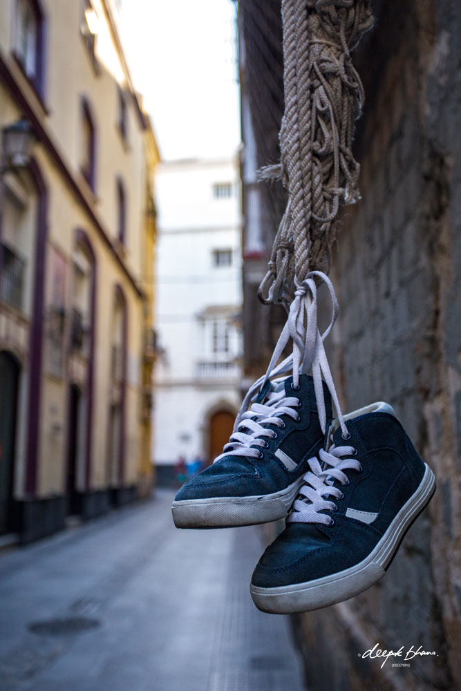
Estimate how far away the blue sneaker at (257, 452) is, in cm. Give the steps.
Edge pixels: (310, 376), (187, 528)
Physical size across the line of sight ≈ 34.7 cm
Size in the image = √((310 − 187)² + (528 − 376)²) = 196 px
Focal length ≈ 670 px
Depth = focal length × physical size ÷ size in the image = 670 × 34.7 ÷ 196 = 118.6 cm
